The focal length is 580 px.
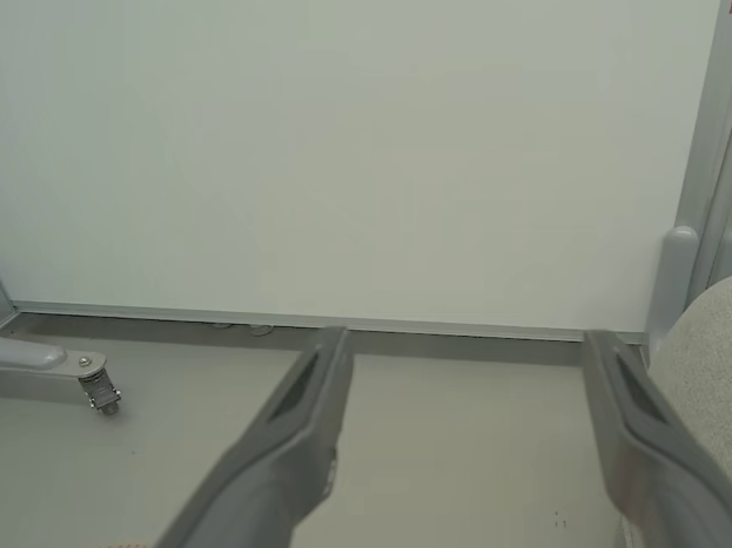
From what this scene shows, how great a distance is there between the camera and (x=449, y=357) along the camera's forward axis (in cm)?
83.8

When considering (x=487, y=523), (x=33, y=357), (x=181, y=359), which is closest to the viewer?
(x=487, y=523)

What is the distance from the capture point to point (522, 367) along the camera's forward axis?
79.6 cm

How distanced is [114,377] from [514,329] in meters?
0.58

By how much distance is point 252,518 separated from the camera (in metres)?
0.07

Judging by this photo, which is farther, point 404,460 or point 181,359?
point 181,359

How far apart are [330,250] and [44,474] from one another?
0.44m

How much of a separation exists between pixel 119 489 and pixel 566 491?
1.691 feet

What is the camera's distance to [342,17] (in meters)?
0.61

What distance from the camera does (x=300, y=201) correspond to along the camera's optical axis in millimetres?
734

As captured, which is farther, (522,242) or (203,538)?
(522,242)

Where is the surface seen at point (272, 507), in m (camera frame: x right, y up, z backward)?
(-0.012, -0.031, -0.078)

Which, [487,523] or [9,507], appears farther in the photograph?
[9,507]

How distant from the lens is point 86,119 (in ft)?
2.44

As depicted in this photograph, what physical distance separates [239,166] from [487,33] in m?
0.33

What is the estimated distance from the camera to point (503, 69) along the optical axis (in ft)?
1.97

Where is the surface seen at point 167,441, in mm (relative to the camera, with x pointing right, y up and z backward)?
(-247, -213, -757)

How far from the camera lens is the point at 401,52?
61.7 centimetres

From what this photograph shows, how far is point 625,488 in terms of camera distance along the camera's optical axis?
8.1 cm

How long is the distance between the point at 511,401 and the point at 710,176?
36.6 cm

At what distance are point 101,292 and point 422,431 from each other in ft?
1.67

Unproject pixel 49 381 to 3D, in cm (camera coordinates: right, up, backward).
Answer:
(-45.2, -15.8, -88.8)

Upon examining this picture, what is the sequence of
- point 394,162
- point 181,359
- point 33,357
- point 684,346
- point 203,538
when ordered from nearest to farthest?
point 203,538
point 684,346
point 394,162
point 33,357
point 181,359
